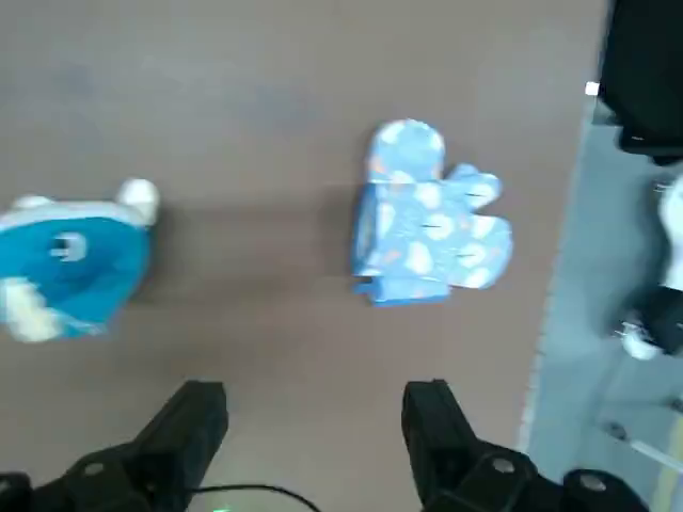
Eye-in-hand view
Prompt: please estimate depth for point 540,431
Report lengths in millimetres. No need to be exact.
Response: 2030 mm

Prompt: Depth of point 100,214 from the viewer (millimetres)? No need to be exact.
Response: 343 mm

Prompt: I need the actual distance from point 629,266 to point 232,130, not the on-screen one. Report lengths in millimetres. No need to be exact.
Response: 2011 mm

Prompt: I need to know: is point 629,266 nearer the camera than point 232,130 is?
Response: No

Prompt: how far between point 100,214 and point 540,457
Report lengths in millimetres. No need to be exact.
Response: 2355 mm

